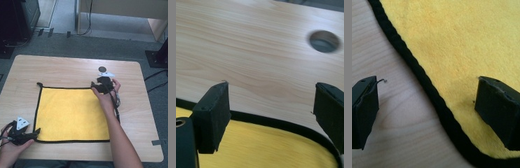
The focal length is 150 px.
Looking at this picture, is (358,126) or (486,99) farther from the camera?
(486,99)

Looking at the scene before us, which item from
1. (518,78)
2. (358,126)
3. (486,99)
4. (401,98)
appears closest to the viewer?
(358,126)

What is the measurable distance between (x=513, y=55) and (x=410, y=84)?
0.299ft

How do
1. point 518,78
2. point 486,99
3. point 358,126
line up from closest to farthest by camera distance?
point 358,126 < point 486,99 < point 518,78

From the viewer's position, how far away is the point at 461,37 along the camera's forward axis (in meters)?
0.14

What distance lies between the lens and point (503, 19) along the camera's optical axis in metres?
0.16

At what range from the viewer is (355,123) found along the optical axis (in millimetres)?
61

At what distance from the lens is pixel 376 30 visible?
13.2 centimetres

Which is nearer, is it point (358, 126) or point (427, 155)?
point (358, 126)

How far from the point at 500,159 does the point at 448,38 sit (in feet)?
0.33

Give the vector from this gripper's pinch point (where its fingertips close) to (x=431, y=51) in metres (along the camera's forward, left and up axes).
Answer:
(0.019, -0.004, 0.030)

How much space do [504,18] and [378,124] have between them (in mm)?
150

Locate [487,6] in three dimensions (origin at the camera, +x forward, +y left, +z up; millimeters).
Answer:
(161, -50, 77)

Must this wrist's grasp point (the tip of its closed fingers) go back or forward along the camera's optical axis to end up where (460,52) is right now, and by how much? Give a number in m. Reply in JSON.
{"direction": "forward", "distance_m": 0.023}

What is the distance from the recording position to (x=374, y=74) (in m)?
0.12

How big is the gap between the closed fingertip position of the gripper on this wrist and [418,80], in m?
0.01

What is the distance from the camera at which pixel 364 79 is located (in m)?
0.08

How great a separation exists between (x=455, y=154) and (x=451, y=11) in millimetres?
127

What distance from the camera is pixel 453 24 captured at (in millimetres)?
146

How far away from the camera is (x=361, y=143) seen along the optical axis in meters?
0.07

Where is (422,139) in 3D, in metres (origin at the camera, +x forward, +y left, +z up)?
(0.101, 0.009, -0.037)

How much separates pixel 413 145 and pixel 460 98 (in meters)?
0.05

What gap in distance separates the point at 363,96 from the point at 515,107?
6.8 cm

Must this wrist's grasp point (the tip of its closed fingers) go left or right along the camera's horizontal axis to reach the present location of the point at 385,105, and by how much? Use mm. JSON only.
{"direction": "left", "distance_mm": 29}

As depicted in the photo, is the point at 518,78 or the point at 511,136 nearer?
the point at 511,136

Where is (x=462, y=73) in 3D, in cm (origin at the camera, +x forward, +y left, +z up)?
(12.6, -2.0, 0.8)

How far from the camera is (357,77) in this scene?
112 mm
